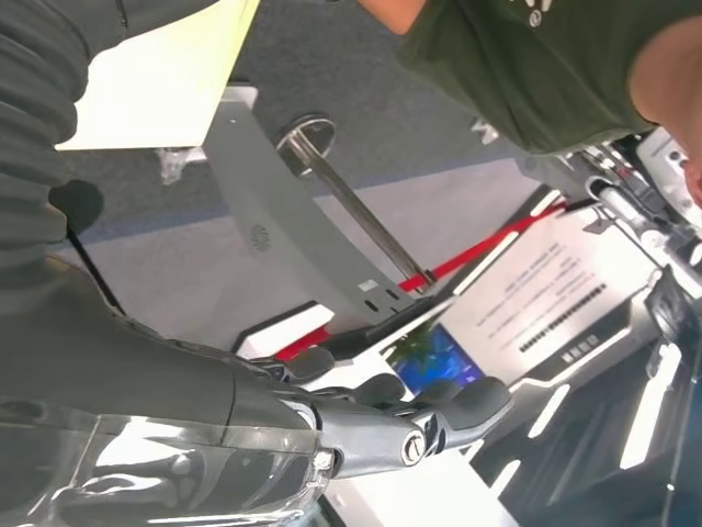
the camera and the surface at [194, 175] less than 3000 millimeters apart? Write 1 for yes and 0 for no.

1

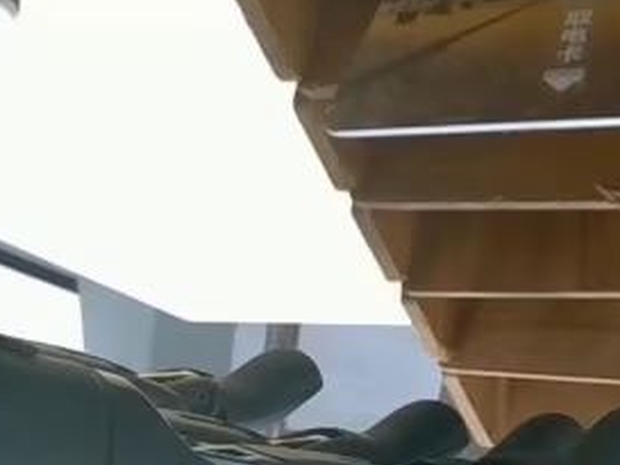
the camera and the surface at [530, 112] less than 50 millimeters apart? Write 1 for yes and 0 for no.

0

